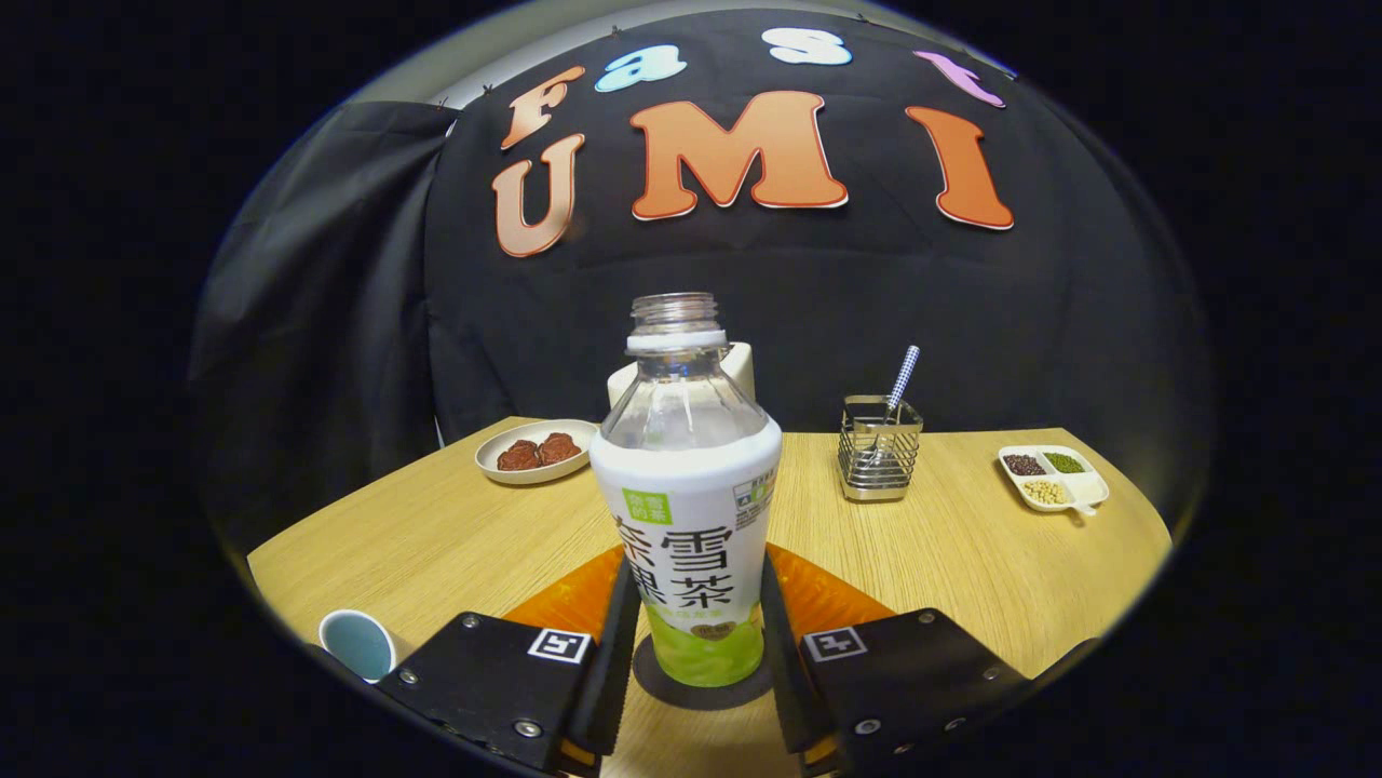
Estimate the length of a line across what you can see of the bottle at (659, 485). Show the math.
Physical size: about 4.7 cm
Opposite edges: (597, 480), (770, 496)
Apparent size = sqrt((770 - 597)^2 + (496 - 480)^2) = 174 px
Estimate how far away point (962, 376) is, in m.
0.419
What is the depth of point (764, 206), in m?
0.428
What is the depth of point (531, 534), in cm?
26.8
